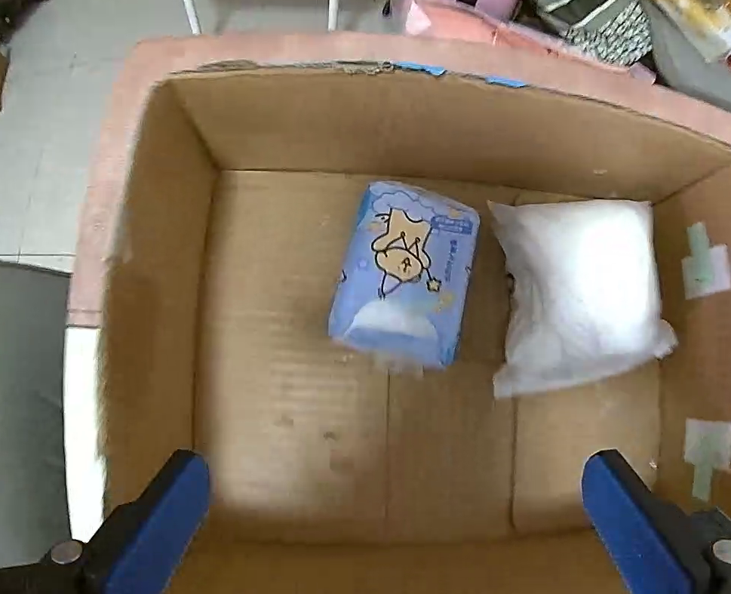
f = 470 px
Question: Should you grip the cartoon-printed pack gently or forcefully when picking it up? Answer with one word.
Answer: Gently

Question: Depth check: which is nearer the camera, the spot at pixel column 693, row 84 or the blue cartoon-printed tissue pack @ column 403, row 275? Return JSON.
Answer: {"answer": "blue cartoon-printed tissue pack @ column 403, row 275"}

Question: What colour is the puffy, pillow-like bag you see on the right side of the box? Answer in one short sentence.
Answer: The puffy bag is white.

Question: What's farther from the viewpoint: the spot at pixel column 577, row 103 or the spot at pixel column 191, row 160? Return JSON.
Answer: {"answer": "spot at pixel column 191, row 160"}

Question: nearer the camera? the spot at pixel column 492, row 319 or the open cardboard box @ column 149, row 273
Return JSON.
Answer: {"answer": "open cardboard box @ column 149, row 273"}

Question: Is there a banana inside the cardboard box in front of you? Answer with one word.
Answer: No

